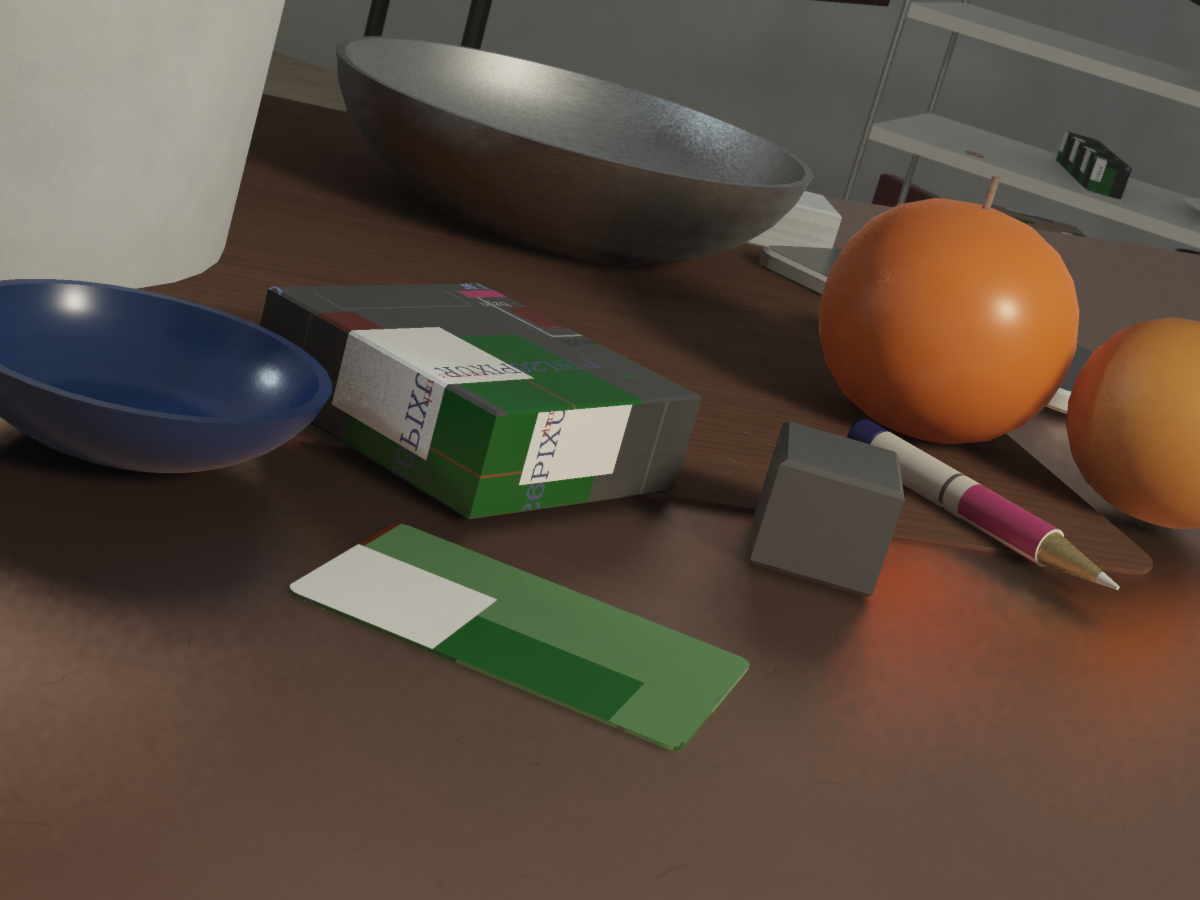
Query: What's the z-distance of the surface at (533, 200) from the camera, in m? Use a full sentence.
Result: In camera coordinates, the surface at (533, 200) has a depth of 0.687m.
Query: What is the depth value of the bowl near (149, 374), in m? Use a full sentence.
Result: In this image, the depth of the bowl near (149, 374) is roughly 0.484m.
Query: How far is the marker near (982, 507) from me, looking through this camera, in m? Use a full sentence.
Result: The photo places the marker near (982, 507) at a depth of 0.559m.
Query: Camera-wise, the surface at (978, 334) or the card near (528, 633), which is closer? Use a full sentence.
Result: Between the surface at (978, 334) and the card near (528, 633), the one more in the foreground is the card near (528, 633).
Query: Which is at a greater distance from the camera, the surface at (772, 321) or the surface at (864, 545)? Use a full sentence.
Result: Between the surface at (772, 321) and the surface at (864, 545), the more distant from the lens is the surface at (772, 321).
